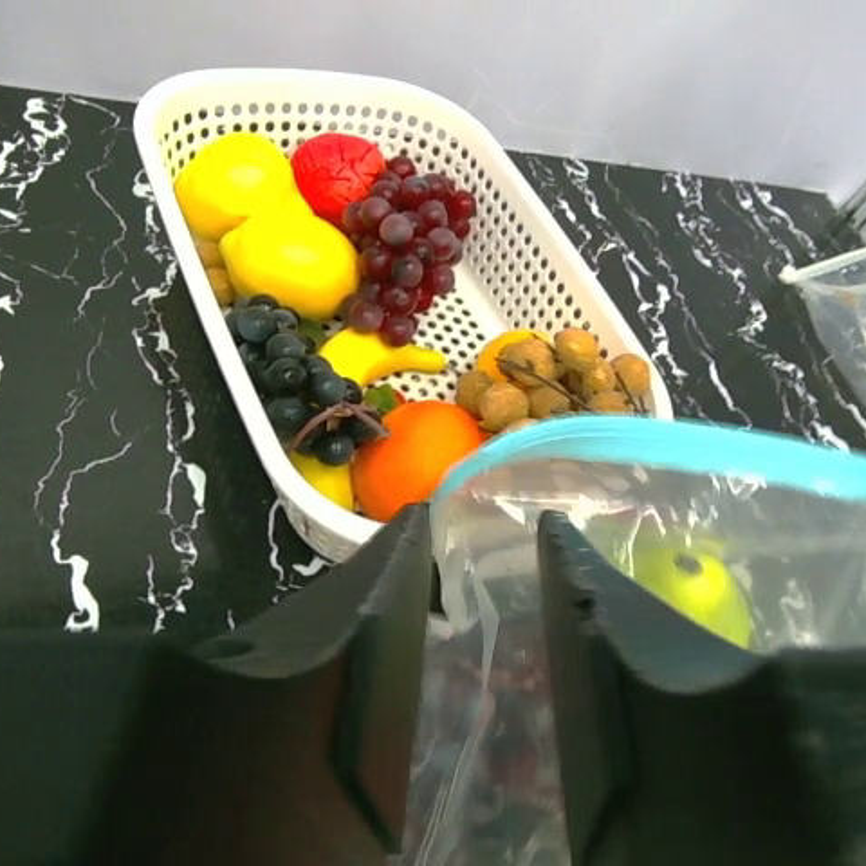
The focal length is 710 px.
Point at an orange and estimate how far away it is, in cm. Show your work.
Pixel: (397, 469)
Edge pixels: (361, 504), (455, 406)
Span in the image = √((455 − 361)² + (504 − 406)²) = 136 px
Physical span ≈ 6.9 cm
Depth = focal length × physical span ÷ span in the image = 710 × 6.9 ÷ 136 = 36.0 cm
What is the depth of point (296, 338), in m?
0.34
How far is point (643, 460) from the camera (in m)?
0.19
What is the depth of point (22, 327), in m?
0.40
